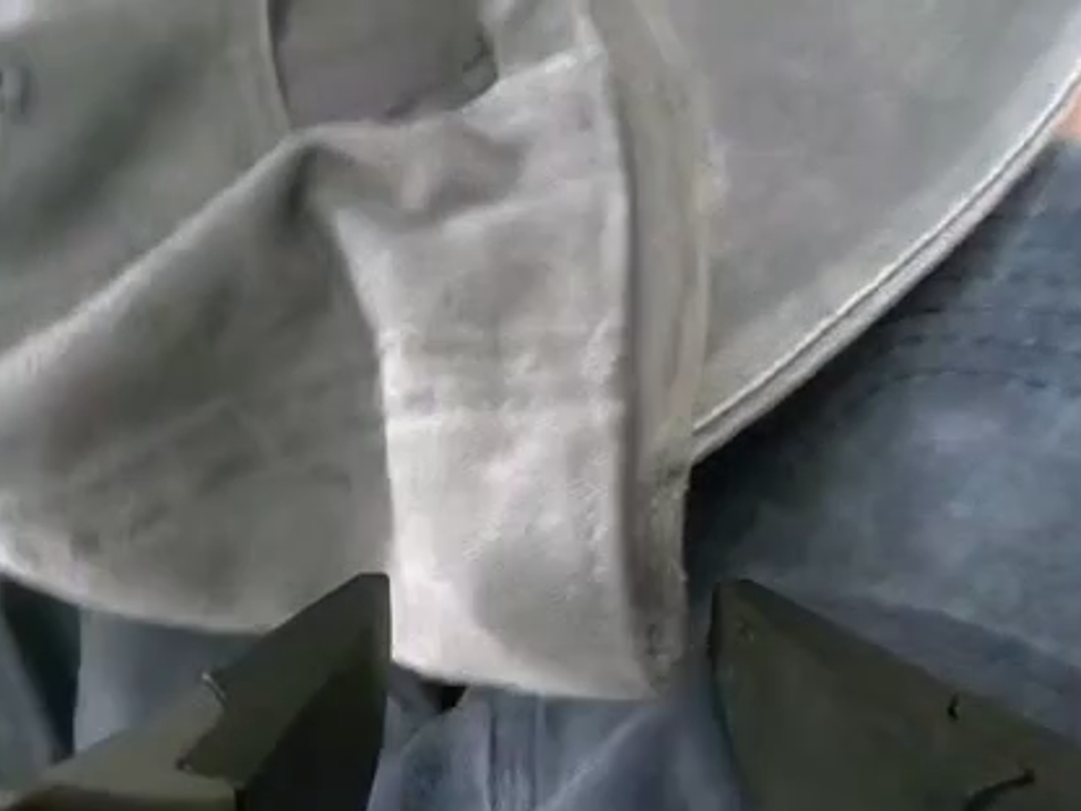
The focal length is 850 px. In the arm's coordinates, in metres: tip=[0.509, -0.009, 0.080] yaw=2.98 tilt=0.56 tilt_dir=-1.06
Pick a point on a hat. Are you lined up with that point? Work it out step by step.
Hat: pixel (261, 297)
Going straight down, the gripper lands at: (567, 622)
Error right in the picture ≈ -0.049 m
Error up in the picture ≈ 0.049 m
Picture right, in the arm's axes = (cos(yaw), sin(yaw)) = (cos(2.98), sin(2.98)) = (-0.987, 0.161)
Picture up, in the arm's axes = (-sin(yaw), cos(yaw)) = (-0.161, -0.987)
Move = error right × picture right + error up × picture up = -0.049 × (-0.987, 0.161) + 0.049 × (-0.161, -0.987) = (0.040, -0.056) m
Goal = tip + move = (0.509, -0.009) + (0.040, -0.056) = (0.549, -0.065) m
Length of the move = √(0.040² + (-0.056)²) = 0.069 m
Lined up (within 0.02 m)? 0.069 ≥ 0.02, so no
